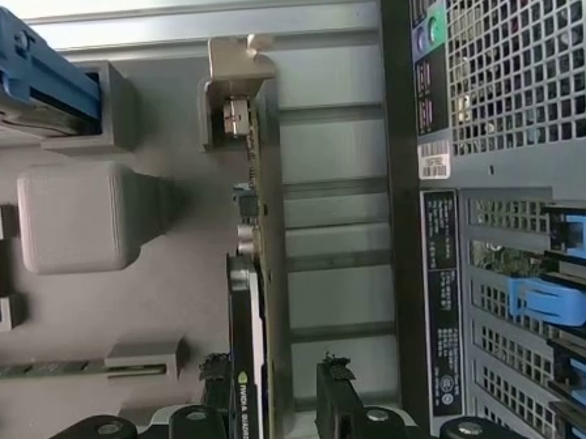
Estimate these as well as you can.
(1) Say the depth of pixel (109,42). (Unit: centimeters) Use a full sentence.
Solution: Pixel (109,42) sits 26.6cm from the camera.
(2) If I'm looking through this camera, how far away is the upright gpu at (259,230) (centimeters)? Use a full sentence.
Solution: The camera sees the upright gpu at (259,230) at a depth of 20.1cm.
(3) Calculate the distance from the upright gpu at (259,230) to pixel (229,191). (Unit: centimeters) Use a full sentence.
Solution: The Euclidean distance from the upright gpu at (259,230) to pixel (229,191) measures 7.7cm.
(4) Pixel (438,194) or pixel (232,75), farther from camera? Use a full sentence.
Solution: Of the two, pixel (438,194) and pixel (232,75), the farther is pixel (438,194).
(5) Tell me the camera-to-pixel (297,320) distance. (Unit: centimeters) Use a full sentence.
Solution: The estimated depth of pixel (297,320) from the camera is 28.6cm.
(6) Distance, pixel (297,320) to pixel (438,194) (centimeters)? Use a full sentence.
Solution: Going straight from pixel (297,320) to pixel (438,194) covers 10.1cm.
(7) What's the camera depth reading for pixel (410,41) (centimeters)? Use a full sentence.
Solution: The range from the camera to pixel (410,41) is 26.4cm.
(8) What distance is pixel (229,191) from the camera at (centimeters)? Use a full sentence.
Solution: The z-distance from the camera to pixel (229,191) is 27.2cm.
